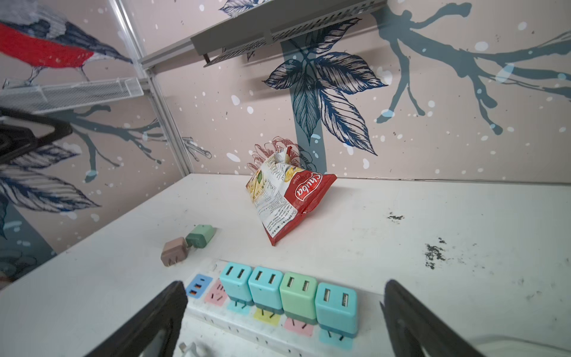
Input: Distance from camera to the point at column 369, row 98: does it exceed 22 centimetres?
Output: yes
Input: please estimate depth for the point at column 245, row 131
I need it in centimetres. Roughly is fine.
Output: That's 70 centimetres.
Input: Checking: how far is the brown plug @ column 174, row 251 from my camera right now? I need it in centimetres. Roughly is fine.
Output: Around 40 centimetres.
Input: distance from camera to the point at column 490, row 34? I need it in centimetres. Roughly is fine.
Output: Its depth is about 36 centimetres.
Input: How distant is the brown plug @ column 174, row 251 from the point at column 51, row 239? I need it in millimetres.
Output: ~470 millimetres
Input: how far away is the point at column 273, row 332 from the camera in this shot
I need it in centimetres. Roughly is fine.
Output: 23 centimetres, roughly.
